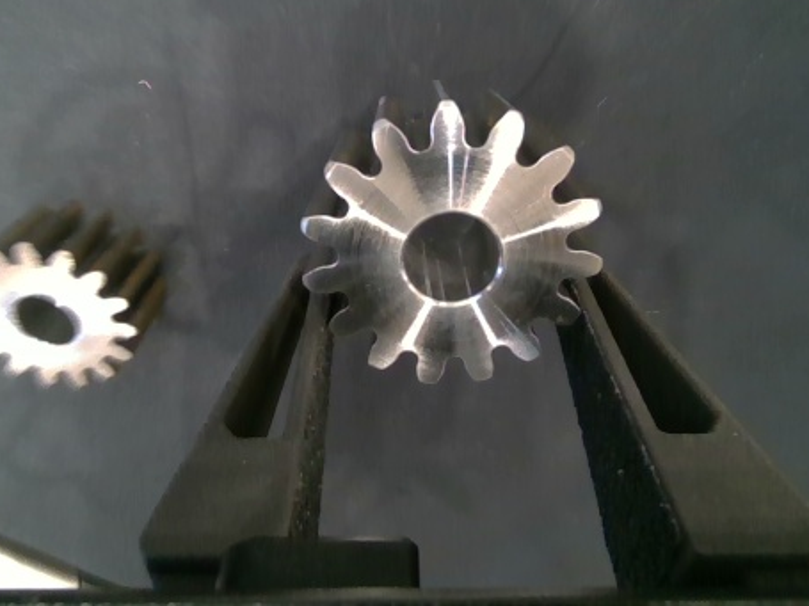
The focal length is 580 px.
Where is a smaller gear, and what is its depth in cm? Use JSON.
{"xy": [63, 310], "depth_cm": 14.4}
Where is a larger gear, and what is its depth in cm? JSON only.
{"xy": [454, 274], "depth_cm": 9.6}
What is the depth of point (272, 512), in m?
0.07
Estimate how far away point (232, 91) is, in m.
0.13
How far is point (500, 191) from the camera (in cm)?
9.4
